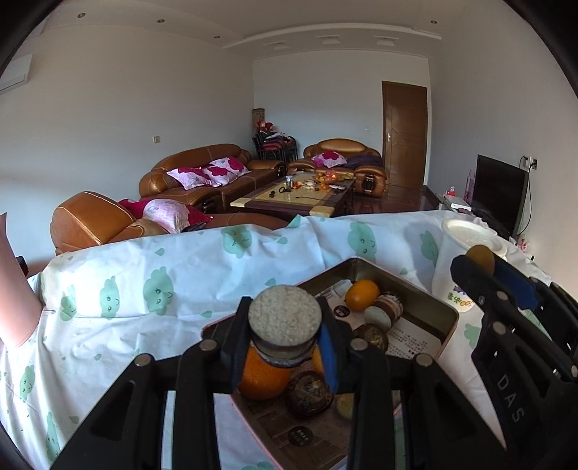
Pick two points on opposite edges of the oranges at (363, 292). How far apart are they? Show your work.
Actual size ≈ 3.9 cm
Opposite edges: (350, 309), (373, 281)
Size in pixels = √((373 - 350)² + (309 - 281)²) = 36 px
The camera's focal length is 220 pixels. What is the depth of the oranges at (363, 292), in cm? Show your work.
Depth = focal length × actual size / size in pixels = 220 × 3.9 / 36 = 23.8 cm
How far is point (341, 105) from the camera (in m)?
3.433
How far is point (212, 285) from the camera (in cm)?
26.6
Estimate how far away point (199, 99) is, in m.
2.661
